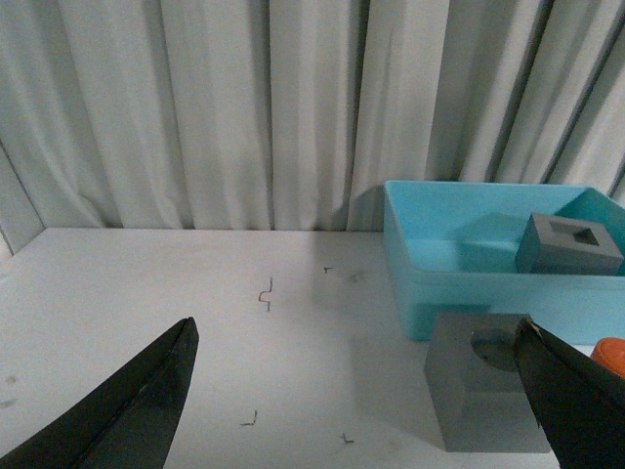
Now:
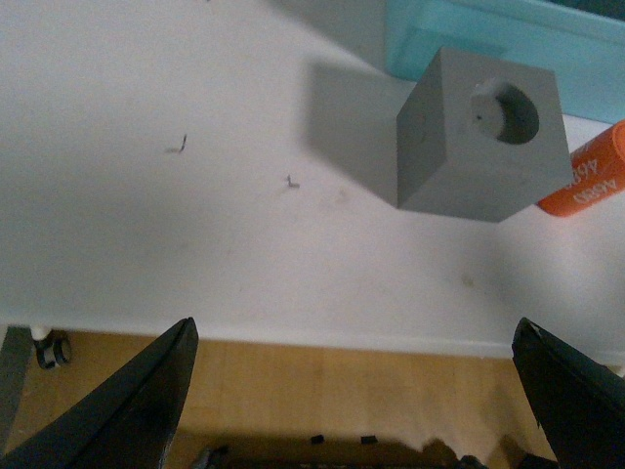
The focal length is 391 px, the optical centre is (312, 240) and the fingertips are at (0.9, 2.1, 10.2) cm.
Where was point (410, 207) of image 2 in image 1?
[458, 448]
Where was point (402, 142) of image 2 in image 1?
[433, 389]
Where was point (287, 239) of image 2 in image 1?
out of view
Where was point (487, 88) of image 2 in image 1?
[483, 334]
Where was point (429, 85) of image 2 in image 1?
[438, 340]
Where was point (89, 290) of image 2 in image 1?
out of view
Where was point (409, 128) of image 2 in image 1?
[435, 377]
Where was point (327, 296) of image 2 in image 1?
out of view
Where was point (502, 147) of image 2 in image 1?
[508, 375]
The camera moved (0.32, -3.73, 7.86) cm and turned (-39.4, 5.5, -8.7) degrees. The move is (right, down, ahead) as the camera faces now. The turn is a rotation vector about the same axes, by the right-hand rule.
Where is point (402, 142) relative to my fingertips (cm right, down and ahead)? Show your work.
Same point in image 1: (433, 389)
Lens distortion: small, but the shift is too small to rely on once the turn is undone
Depth by eye ≈ 31.8 cm
Right of the camera = (x - centre x) * depth / focal length = (402 - 312) * 31.8 / 391 = 7.3 cm
Down from the camera = (y - centre y) * depth / focal length = (142 - 240) * 31.8 / 391 = -8.0 cm
From the fingertips = (right, down, depth) - fingertips = (7.3, -8.0, 31.8) - (0.9, 2.1, 10.2) = (6.4, -10.1, 21.6) cm
Between the fingers? no
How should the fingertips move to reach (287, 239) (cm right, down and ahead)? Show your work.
Same point in image 1: out of view, so can't triangulate
Depth by eye ≈ 28.7 cm
Right of the camera = (x - centre x) * depth / focal length = (287 - 312) * 28.7 / 391 = -1.8 cm
Down from the camera = (y - centre y) * depth / focal length = (239 - 240) * 28.7 / 391 = -0.1 cm
From the fingertips = (right, down, depth) - fingertips = (-1.8, -0.1, 28.7) - (0.9, 2.1, 10.2) = (-2.7, -2.2, 18.5) cm
Between the fingers? no
